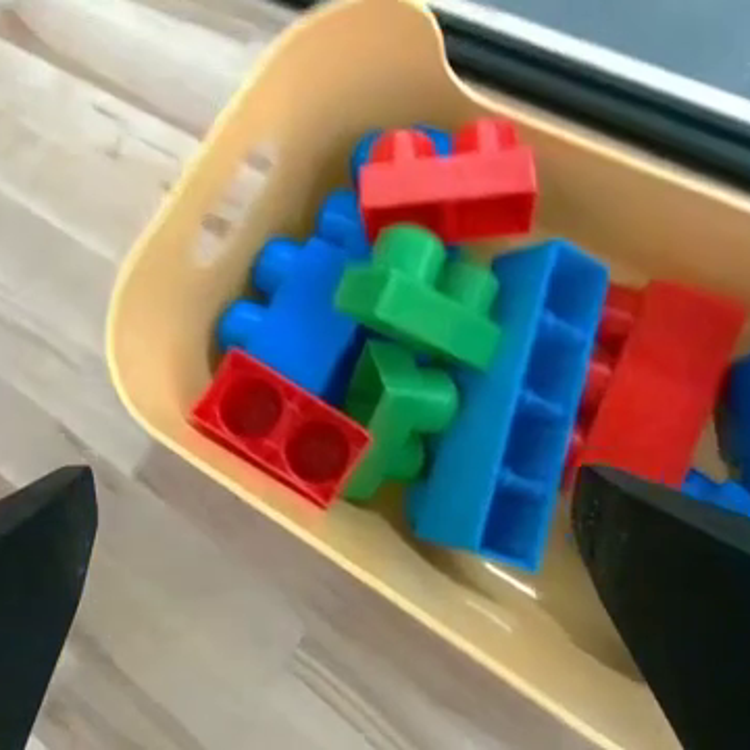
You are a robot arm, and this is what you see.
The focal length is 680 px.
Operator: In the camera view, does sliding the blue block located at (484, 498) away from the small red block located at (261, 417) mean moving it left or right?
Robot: right
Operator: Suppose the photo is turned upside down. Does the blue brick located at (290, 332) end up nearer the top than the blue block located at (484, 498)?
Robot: no
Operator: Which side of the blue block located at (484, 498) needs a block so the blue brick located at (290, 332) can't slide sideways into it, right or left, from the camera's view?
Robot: left
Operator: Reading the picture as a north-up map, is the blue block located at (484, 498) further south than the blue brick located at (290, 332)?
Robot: yes
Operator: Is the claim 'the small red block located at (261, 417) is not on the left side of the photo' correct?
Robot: no
